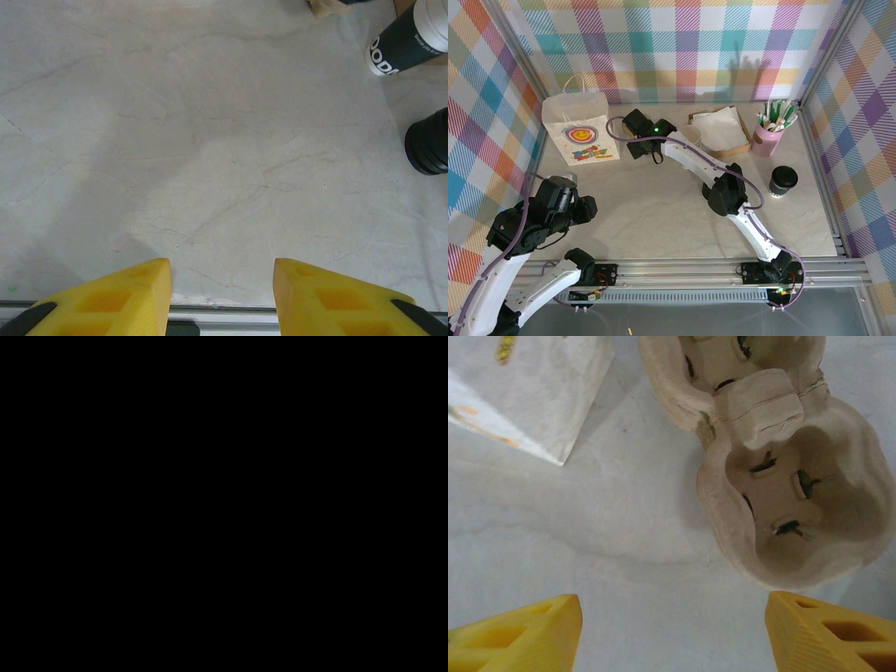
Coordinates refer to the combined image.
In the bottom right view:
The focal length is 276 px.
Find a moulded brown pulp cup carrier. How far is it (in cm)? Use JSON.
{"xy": [783, 511], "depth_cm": 19.8}
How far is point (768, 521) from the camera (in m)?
0.196
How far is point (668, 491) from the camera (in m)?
0.232
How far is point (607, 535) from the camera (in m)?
0.225
